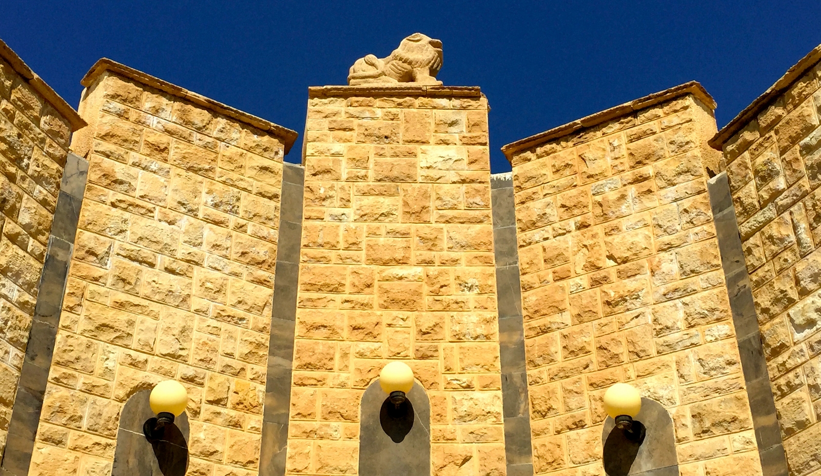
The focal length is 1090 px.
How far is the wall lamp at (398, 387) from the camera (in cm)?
882.0
